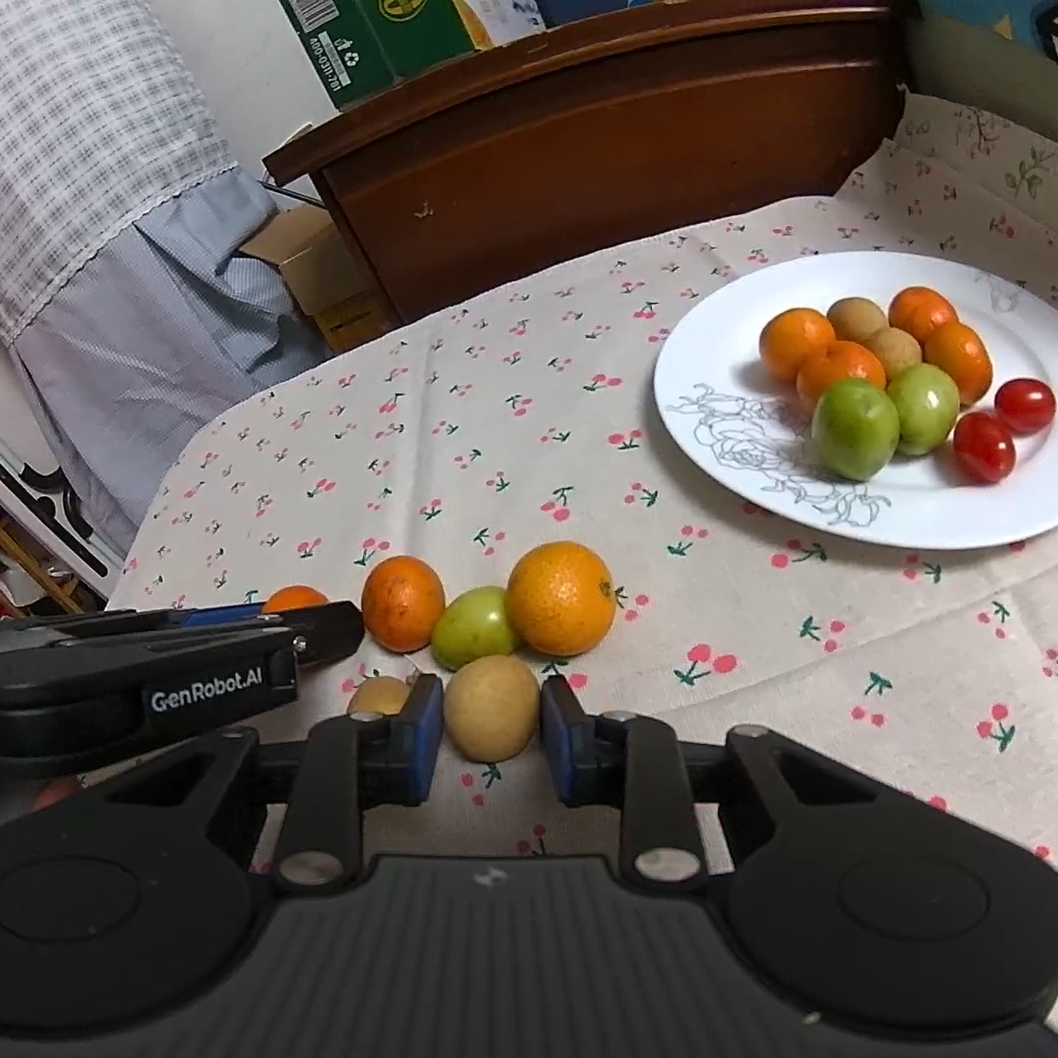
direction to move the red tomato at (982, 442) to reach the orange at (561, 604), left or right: left
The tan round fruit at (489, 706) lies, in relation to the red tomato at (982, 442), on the left side of it in the image.
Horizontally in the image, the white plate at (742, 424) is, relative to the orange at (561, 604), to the right.
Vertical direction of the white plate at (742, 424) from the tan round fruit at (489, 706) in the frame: up
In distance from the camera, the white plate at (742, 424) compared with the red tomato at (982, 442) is farther.
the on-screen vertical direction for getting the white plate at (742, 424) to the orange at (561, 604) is down
